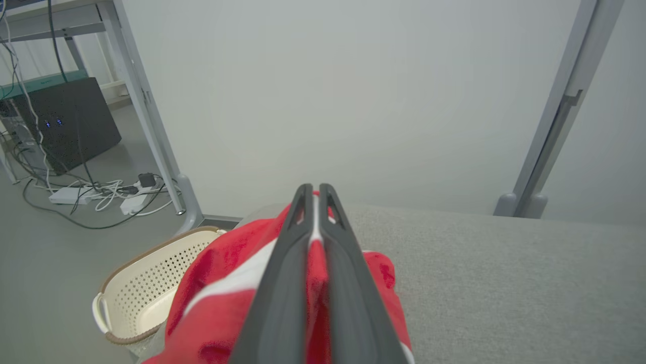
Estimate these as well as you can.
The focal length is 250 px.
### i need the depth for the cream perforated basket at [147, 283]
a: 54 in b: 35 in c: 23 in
c

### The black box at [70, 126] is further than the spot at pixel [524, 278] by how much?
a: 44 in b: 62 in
a

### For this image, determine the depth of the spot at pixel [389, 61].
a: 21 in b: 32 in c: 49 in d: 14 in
a

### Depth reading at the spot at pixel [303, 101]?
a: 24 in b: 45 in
a

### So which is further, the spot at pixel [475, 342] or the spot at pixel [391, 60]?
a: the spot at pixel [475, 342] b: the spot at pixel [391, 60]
b

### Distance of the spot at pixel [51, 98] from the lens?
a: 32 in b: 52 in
b

